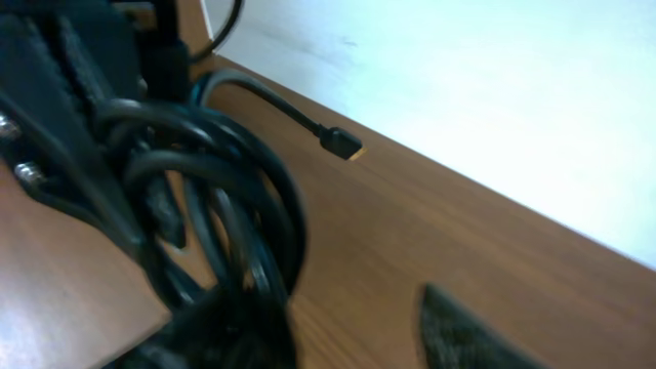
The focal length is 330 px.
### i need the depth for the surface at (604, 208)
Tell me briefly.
The surface at (604, 208) sits 0.497 meters from the camera.

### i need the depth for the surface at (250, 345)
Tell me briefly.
The surface at (250, 345) sits 0.081 meters from the camera.

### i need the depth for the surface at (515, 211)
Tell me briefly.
The surface at (515, 211) sits 0.571 meters from the camera.

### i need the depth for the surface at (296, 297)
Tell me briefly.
The surface at (296, 297) sits 0.457 meters from the camera.

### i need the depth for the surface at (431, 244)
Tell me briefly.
The surface at (431, 244) sits 0.523 meters from the camera.

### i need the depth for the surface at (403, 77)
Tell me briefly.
The surface at (403, 77) sits 0.620 meters from the camera.

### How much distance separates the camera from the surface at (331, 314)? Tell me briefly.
The range from the camera to the surface at (331, 314) is 0.441 meters.

